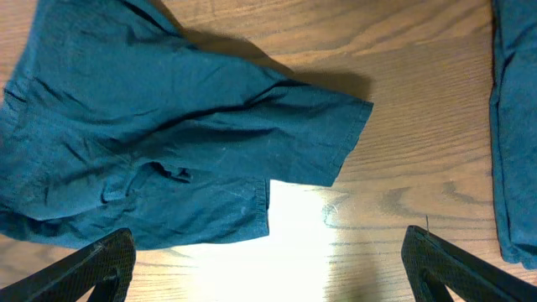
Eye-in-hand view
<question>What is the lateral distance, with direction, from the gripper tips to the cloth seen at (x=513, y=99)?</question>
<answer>290 millimeters right</answer>
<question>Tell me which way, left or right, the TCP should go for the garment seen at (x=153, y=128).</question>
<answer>left</answer>
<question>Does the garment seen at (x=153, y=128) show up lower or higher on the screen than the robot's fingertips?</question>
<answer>higher</answer>
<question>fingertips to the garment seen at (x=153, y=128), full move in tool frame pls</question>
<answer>154 millimeters left, 56 millimeters down, 275 millimeters forward</answer>
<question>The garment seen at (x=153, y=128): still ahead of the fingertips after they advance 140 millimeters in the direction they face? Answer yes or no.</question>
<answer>yes</answer>
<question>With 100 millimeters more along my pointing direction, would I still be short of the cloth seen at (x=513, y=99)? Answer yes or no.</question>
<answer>yes</answer>
